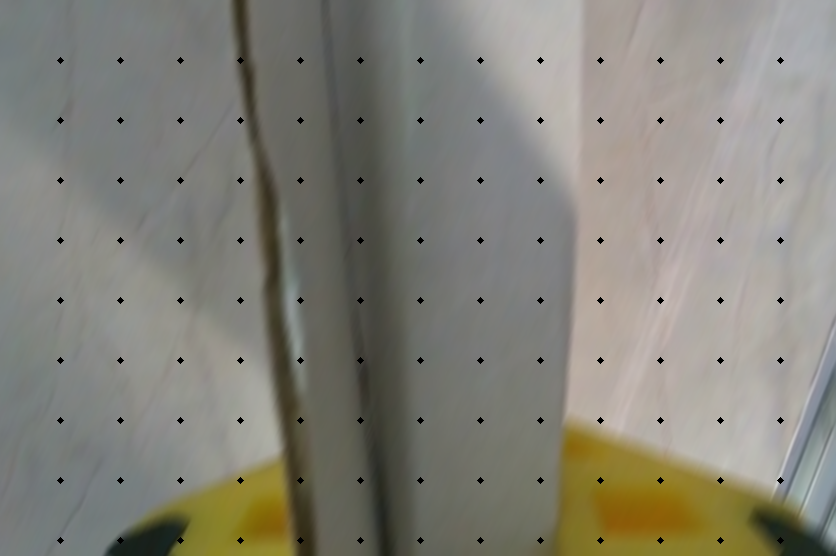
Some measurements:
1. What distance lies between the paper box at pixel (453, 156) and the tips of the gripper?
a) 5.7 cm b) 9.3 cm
a
